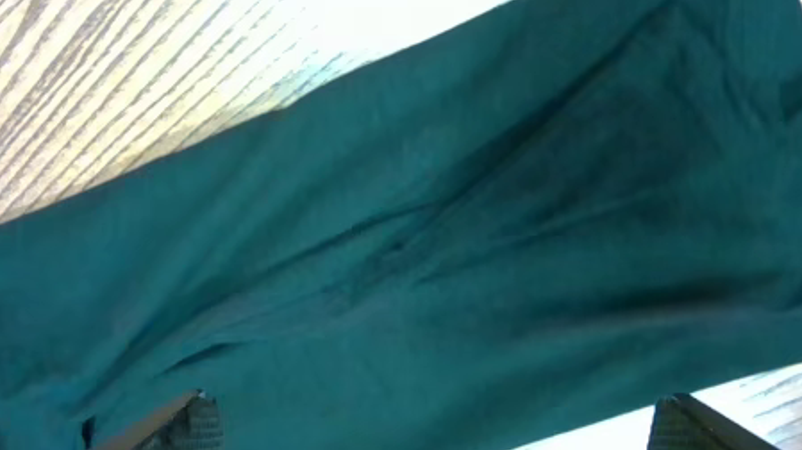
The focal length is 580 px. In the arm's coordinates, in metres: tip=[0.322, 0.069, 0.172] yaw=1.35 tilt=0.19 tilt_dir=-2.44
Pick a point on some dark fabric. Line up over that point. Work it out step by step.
Dark fabric: pixel (556, 224)
Spot straight below the gripper: (496, 168)
Gap right in the picture ≈ 0.028 m
Gap up in the picture ≈ -0.024 m
Picture right, in the arm's axes = (cos(yaw), sin(yaw)) = (cos(1.35), sin(1.35)) = (0.219, 0.976)
Picture up, in the arm's axes = (-sin(yaw), cos(yaw)) = (-0.976, 0.219)
Move = gap right × picture right + gap up × picture up = 0.028 × (0.219, 0.976) + (-0.024) × (-0.976, 0.219) = (0.030, 0.022) m
New position = tip + move = (0.322, 0.069) + (0.030, 0.022) = (0.352, 0.091) m
Length of the move = √(0.030² + 0.022²) = 0.037 m
Lined up before moving (within 0.02 m)? 0.037 ≥ 0.02, so no
